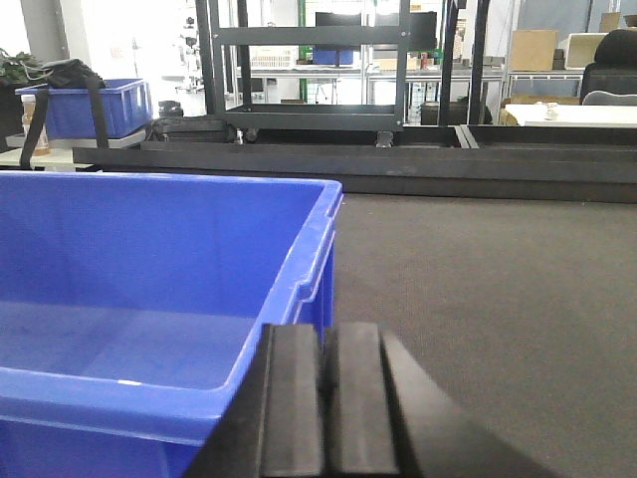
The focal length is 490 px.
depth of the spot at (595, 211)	93.0 centimeters
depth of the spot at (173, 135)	165.1 centimeters
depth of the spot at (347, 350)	9.8 centimeters
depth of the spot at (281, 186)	51.6 centimeters
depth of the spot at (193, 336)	54.9 centimeters
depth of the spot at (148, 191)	54.0 centimeters
